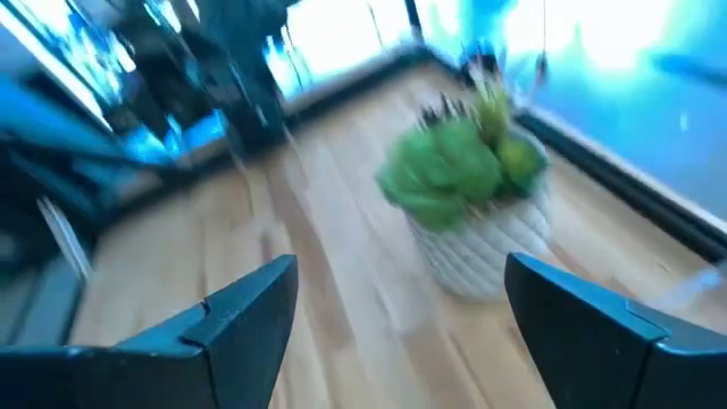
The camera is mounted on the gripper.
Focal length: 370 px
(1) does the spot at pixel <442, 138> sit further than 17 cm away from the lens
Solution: yes
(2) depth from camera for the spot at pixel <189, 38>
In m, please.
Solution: about 0.550 m
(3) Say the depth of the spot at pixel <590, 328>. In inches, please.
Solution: about 2.8 in
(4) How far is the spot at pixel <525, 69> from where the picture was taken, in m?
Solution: about 0.593 m
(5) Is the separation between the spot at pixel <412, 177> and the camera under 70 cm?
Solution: yes
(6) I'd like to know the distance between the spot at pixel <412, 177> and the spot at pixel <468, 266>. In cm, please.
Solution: about 9.6 cm
